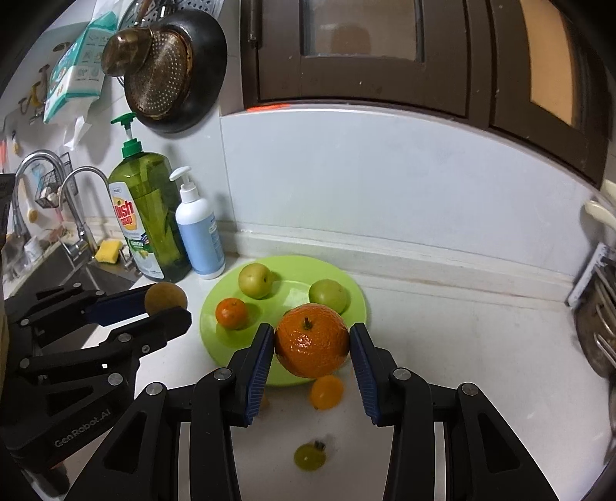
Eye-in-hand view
> distance from camera to the small green fruit at (310, 456)? Use a full sentence.
The camera is separated from the small green fruit at (310, 456) by 16 centimetres.
> Give the 3D distance separating the small green fruit at (310, 456) and point (497, 283). Use a full sentence.
The straight-line distance between the small green fruit at (310, 456) and point (497, 283) is 39 centimetres.
> the depth at point (228, 237)? Use a full sentence.
Point (228, 237) lies at roughly 41 centimetres from the camera.
> what depth is point (255, 146) at
Use a full sentence.
The distance between the lens and point (255, 146) is 31 centimetres.
